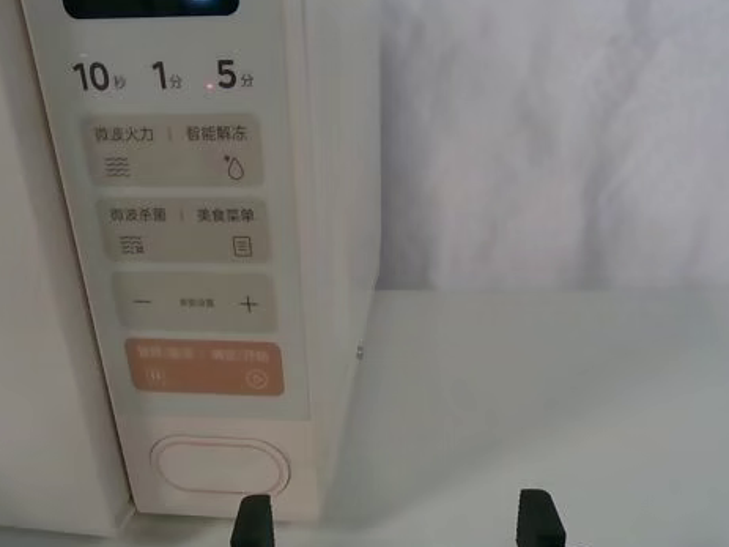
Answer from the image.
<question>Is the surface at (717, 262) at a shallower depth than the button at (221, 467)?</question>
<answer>Nope</answer>
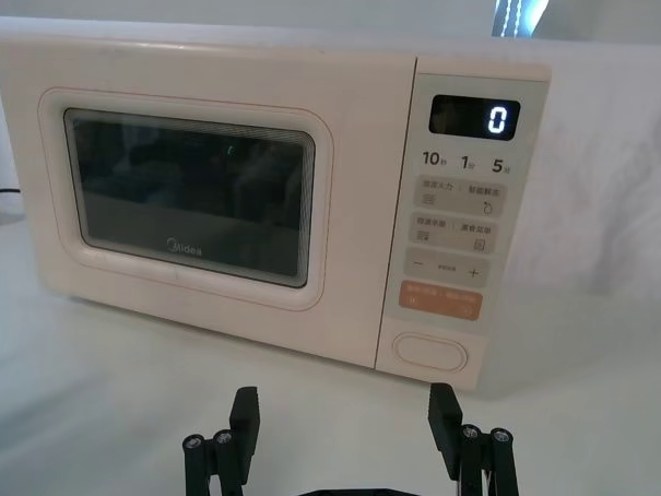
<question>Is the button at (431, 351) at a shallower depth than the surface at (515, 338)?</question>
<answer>Yep</answer>
